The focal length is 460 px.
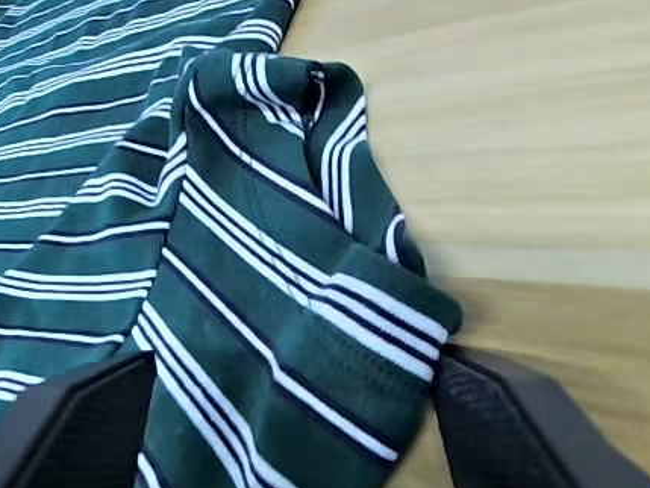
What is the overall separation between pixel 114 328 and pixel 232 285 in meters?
0.045

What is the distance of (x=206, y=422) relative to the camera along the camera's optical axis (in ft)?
0.345

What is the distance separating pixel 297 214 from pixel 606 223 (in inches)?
2.79

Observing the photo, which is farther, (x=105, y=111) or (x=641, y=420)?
(x=105, y=111)

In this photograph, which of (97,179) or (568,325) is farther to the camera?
(97,179)

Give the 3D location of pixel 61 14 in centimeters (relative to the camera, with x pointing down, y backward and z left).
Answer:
(-13.6, -28.7, 15.8)

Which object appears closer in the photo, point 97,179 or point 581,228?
point 581,228

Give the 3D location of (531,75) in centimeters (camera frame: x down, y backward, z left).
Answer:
(-4.3, -12.9, -5.3)

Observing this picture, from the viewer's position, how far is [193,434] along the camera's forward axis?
0.343 feet

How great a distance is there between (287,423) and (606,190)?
8.6 centimetres

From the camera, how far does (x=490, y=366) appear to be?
7.4cm

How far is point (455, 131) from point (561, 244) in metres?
0.043

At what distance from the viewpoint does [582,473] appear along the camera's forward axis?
53mm

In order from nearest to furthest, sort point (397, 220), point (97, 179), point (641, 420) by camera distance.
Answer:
point (641, 420) < point (397, 220) < point (97, 179)

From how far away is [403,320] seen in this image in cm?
9.6

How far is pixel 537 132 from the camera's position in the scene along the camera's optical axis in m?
0.120

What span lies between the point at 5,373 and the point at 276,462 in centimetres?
11.2

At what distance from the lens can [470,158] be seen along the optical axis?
124 mm

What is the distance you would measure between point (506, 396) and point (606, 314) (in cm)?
4.1

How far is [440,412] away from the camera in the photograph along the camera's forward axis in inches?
3.51

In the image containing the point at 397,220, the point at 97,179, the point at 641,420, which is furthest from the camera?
the point at 97,179

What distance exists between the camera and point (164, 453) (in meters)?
0.104

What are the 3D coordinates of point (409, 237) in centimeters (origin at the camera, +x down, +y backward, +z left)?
(-0.1, -11.7, -2.1)
